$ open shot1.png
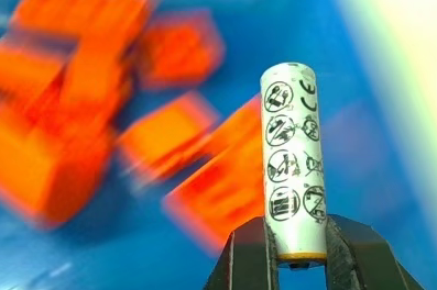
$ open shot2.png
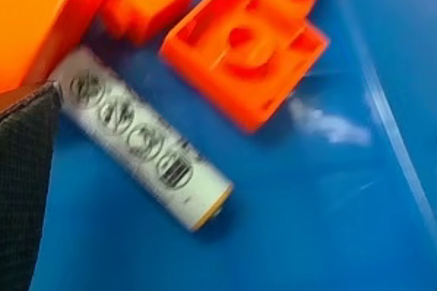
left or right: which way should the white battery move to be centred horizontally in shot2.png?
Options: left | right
right
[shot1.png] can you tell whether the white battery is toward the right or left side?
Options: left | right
right
